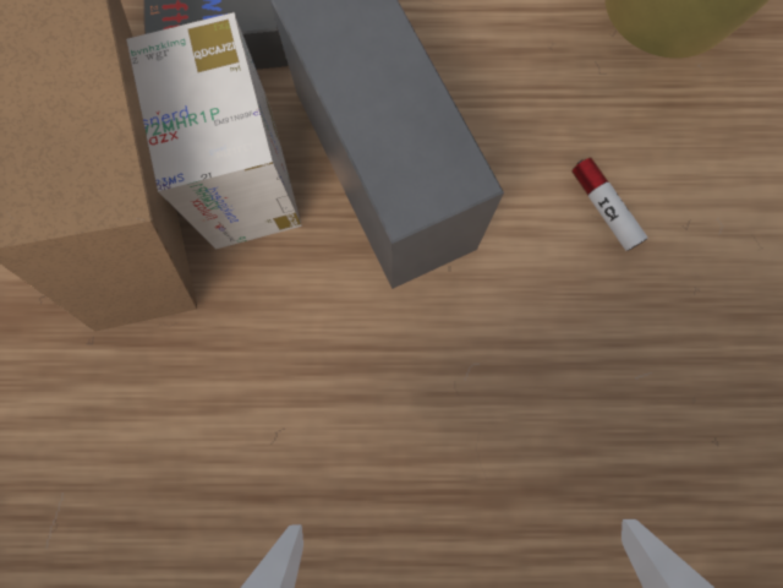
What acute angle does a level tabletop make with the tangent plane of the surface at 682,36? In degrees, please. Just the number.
83
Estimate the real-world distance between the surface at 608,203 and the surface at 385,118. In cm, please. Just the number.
11.2
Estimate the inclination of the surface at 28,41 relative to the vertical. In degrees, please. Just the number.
78
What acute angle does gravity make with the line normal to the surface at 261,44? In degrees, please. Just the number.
90
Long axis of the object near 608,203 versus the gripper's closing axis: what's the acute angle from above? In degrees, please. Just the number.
62
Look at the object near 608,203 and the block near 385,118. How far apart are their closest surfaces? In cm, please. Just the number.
5.5
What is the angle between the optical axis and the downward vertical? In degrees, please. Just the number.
13
